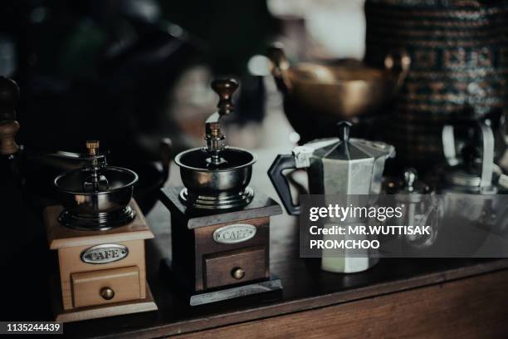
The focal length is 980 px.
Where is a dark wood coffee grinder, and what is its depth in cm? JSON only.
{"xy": [220, 218], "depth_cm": 92.4}
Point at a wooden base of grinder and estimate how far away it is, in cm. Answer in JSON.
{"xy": [224, 292], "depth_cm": 94.6}
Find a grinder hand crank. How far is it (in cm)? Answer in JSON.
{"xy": [216, 118], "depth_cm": 95.8}
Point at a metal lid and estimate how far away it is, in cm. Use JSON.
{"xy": [349, 147], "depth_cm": 98.1}
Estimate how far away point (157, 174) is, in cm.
112.2
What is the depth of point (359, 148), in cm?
98.2
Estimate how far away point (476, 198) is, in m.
1.074
